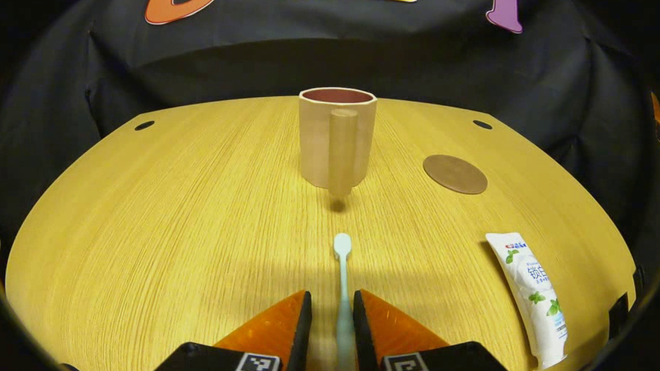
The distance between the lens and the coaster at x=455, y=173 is 26.7 centimeters.
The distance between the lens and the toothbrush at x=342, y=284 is 14.3 centimeters.
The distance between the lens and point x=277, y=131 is 35.6 centimeters.
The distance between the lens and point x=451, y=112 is 50.0 centimeters.
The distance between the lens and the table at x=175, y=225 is 18.5 centimeters.
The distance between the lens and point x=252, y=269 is 15.5 centimeters.
